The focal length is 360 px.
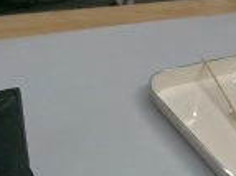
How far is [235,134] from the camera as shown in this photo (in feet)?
0.97

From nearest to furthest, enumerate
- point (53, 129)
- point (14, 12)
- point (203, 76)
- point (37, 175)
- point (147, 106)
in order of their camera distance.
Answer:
point (37, 175), point (53, 129), point (147, 106), point (203, 76), point (14, 12)

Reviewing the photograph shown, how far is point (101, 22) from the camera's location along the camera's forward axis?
0.49m

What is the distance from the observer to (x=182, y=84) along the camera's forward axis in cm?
34.8

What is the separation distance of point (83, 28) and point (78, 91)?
0.16 meters

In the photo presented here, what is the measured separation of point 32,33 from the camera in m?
0.45

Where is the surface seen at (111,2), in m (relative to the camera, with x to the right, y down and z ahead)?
(-0.029, -0.480, 2.030)

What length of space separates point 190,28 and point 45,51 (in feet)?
0.63

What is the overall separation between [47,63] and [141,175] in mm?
163

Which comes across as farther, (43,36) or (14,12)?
(14,12)

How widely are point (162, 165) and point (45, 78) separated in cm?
14.3

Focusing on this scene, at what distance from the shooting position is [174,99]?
328 mm

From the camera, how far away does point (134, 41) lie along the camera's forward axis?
417mm

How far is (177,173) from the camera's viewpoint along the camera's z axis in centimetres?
25.8

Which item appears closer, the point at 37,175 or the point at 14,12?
the point at 37,175

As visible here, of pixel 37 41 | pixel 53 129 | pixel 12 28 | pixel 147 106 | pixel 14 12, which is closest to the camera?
pixel 53 129

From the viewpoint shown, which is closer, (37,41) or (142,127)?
(142,127)

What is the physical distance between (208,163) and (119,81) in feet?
0.42

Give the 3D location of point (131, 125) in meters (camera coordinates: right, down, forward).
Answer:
(0.012, 0.031, 0.298)

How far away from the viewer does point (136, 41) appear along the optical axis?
16.43 inches

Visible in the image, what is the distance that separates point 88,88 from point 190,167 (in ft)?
0.41

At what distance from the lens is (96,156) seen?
0.875 feet

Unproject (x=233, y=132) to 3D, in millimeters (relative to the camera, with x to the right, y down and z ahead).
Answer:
(99, 38, 297)
